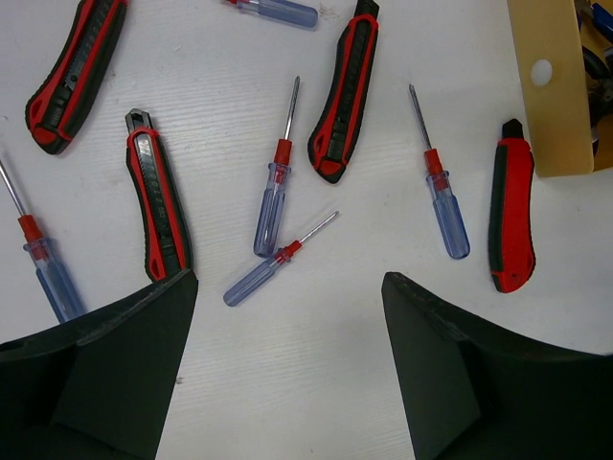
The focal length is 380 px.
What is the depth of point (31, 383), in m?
0.06
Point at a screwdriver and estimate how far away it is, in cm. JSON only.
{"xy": [441, 187], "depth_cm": 33.4}
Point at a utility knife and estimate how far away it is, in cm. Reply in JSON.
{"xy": [510, 216], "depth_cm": 33.7}
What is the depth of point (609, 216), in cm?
36.5
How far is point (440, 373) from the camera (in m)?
0.09
